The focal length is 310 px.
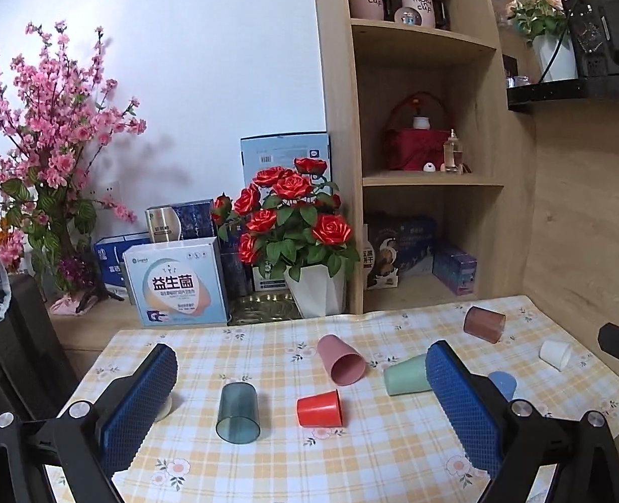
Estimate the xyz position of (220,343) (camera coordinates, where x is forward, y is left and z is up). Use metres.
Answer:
(0.689, 0.210, -0.219)

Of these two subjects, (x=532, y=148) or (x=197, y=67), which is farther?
(x=197, y=67)

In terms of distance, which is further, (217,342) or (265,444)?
(217,342)

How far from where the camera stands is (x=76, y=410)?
0.058 metres

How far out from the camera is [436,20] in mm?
719

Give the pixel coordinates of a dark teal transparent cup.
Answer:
(239, 412)

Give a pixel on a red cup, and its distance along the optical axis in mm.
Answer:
[320, 408], 430 mm

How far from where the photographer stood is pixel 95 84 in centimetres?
81.5

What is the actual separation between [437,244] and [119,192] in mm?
1154

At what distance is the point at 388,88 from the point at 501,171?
460 mm

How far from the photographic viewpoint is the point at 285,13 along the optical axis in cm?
81.3

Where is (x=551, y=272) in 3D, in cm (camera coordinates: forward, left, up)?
(65.3, -66.4, -5.3)

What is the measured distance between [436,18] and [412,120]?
1.226 ft

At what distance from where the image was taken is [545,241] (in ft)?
2.207

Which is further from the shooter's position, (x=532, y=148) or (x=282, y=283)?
(x=282, y=283)

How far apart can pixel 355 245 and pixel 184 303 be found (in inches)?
19.42

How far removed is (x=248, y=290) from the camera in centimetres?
97.9

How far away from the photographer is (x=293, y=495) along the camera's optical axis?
1.063ft

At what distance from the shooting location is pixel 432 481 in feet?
1.046
